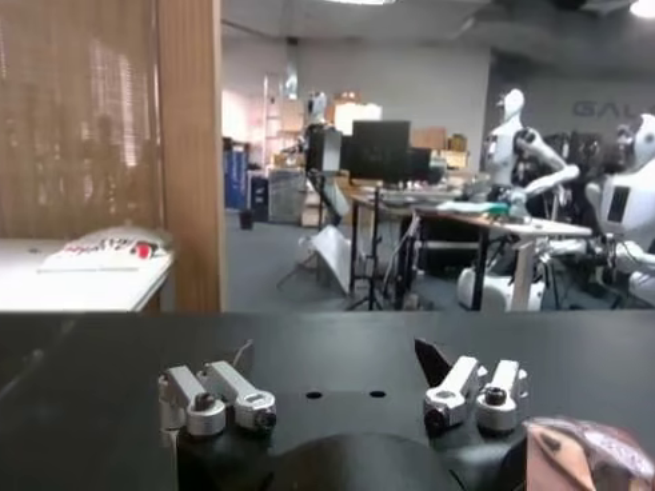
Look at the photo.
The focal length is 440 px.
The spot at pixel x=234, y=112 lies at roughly 6.636 m from the camera.
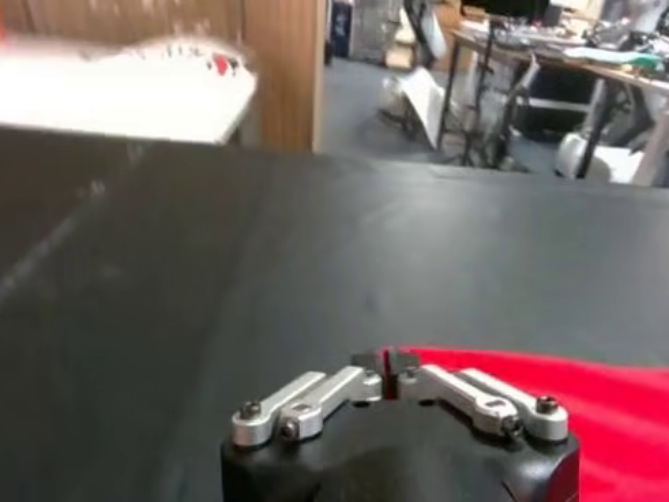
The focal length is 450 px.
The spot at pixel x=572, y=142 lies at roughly 2.766 m from the camera.
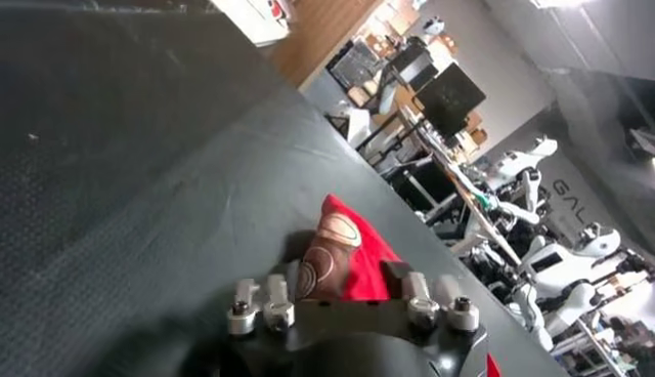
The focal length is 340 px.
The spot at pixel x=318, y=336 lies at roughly 0.148 m from the camera.
